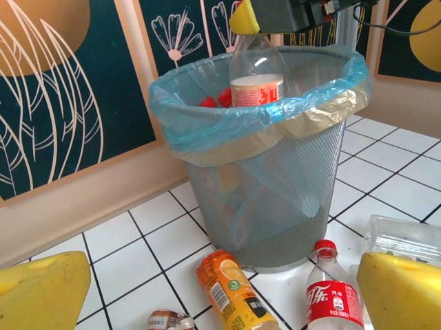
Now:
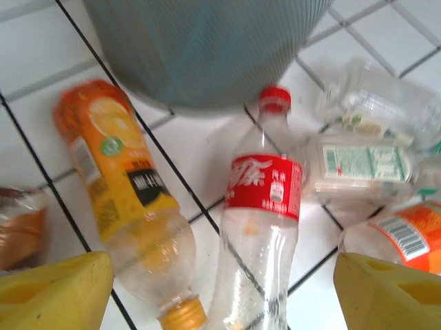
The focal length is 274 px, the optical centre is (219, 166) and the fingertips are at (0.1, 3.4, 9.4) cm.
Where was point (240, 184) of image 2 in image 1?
[313, 303]
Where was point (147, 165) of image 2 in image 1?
[254, 295]
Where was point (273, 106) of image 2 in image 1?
[324, 252]
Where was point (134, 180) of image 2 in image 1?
[250, 303]
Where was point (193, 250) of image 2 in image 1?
out of view
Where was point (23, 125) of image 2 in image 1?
[173, 284]
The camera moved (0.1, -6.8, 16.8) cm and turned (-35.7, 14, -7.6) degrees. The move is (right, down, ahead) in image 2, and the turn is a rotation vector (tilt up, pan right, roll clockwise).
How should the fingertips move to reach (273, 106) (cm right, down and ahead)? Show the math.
Same point in image 1: (324, 252)
Lens distortion: small, but the point shifts too little to triangulate reliably
Depth ~ 25.3 cm
Right of the camera = (x - centre x) * depth / focal length = (273 - 219) * 25.3 / 274 = 5.0 cm
Down from the camera = (y - centre y) * depth / focal length = (106 - 166) * 25.3 / 274 = -5.5 cm
Offset = (right, down, depth) - fingertips = (5.0, -5.5, 25.3) - (0.1, 3.4, 9.4) = (4.9, -8.9, 15.9) cm
Would closing now pinch that exact spot? no
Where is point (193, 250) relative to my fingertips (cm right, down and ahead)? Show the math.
Same point in image 1: out of view, so can't triangulate
Depth ~ 20.1 cm
Right of the camera = (x - centre x) * depth / focal length = (193 - 219) * 20.1 / 274 = -1.9 cm
Down from the camera = (y - centre y) * depth / focal length = (250 - 166) * 20.1 / 274 = 6.2 cm
Offset = (right, down, depth) - fingertips = (-1.9, 6.2, 20.1) - (0.1, 3.4, 9.4) = (-2.0, 2.8, 10.7) cm
Would closing now pinch that exact spot? no
